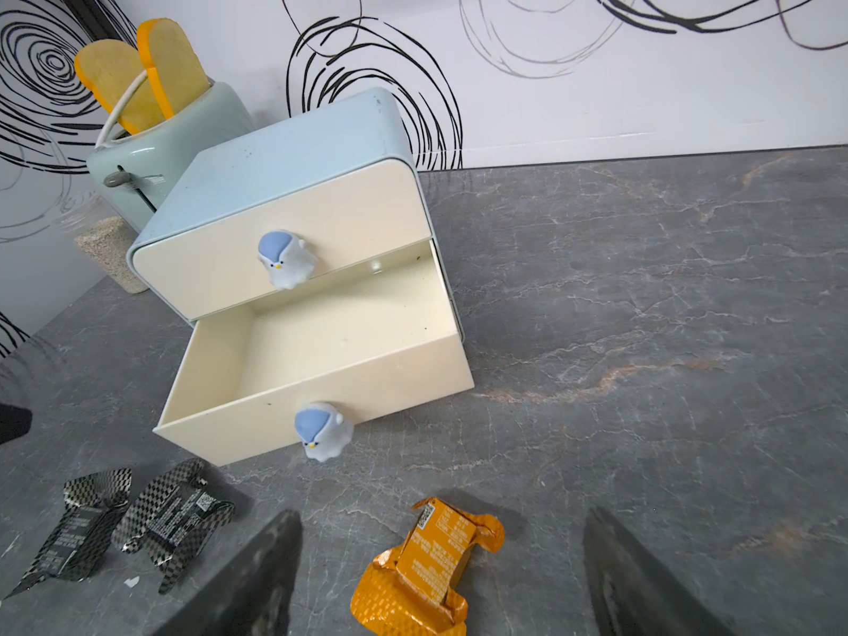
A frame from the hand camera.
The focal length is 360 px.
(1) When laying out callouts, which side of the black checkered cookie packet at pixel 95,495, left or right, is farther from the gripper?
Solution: left
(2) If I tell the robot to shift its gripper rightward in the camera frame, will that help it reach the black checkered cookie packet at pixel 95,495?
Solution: no
